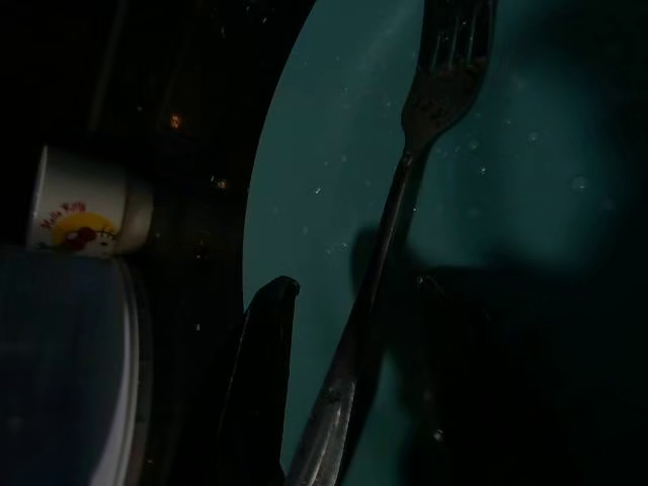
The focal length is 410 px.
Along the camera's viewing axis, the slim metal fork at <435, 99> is 11.4 centimeters out.
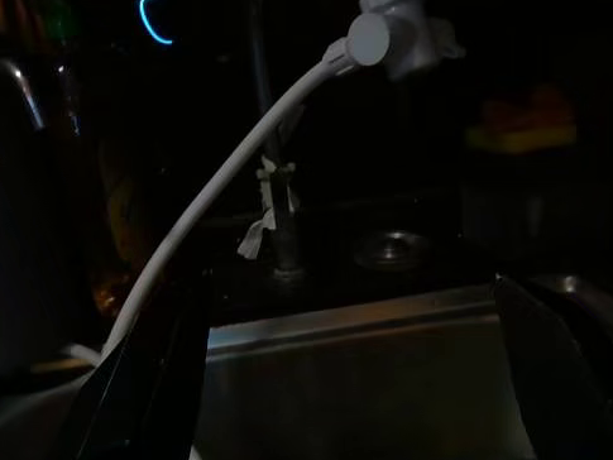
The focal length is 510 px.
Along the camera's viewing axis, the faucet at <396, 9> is 29.7 centimeters out.
